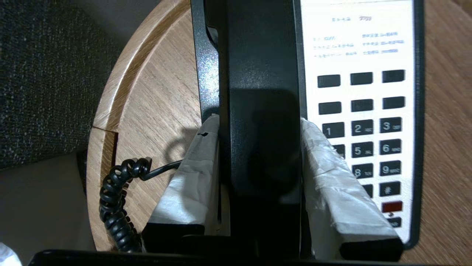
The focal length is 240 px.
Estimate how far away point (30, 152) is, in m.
0.289
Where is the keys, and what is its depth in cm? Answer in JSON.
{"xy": [369, 147], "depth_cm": 16.3}
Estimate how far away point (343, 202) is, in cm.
6.7
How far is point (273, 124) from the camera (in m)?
0.094
